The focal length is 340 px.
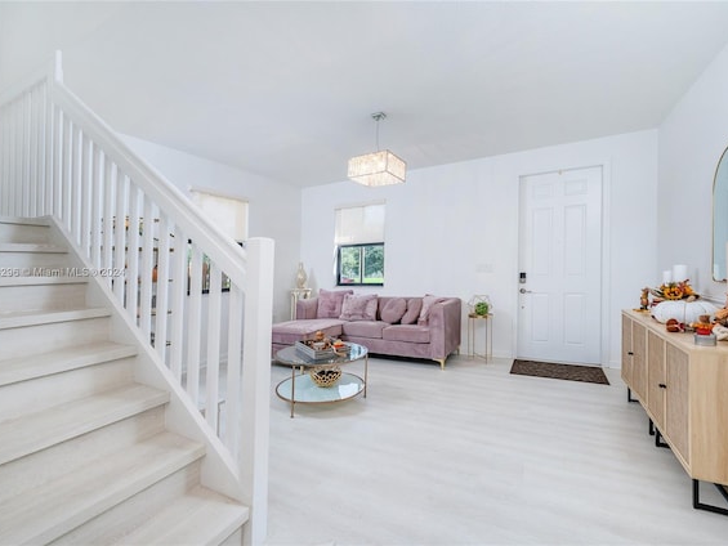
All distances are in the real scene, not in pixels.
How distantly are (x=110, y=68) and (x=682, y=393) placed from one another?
422 cm

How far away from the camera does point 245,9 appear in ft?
6.79

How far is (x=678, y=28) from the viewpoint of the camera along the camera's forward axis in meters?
2.15

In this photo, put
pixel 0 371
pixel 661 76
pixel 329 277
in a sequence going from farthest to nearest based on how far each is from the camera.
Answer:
pixel 329 277, pixel 661 76, pixel 0 371

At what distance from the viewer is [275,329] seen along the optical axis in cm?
428

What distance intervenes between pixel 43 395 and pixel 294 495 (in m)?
1.13

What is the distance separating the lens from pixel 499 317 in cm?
449

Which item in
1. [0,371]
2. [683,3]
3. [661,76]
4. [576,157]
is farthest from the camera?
[576,157]

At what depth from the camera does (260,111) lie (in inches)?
131

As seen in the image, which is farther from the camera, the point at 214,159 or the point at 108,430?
the point at 214,159

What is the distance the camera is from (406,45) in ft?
7.67

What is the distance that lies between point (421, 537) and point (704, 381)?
142 cm

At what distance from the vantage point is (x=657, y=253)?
11.9ft

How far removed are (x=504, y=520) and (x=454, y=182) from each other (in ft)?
13.6

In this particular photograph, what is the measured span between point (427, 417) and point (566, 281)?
2.76 m

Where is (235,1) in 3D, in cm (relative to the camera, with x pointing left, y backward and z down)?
(75, -202, -158)

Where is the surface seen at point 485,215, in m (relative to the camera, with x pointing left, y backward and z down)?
(-1.65, -4.62, -0.78)

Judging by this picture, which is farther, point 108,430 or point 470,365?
point 470,365

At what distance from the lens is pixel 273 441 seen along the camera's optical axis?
2250 millimetres

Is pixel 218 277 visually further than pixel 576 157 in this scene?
No

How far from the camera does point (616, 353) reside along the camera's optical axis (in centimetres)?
386

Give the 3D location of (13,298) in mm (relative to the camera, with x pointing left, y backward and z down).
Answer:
(1549, -1559, 112)

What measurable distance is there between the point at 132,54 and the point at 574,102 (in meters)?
3.63
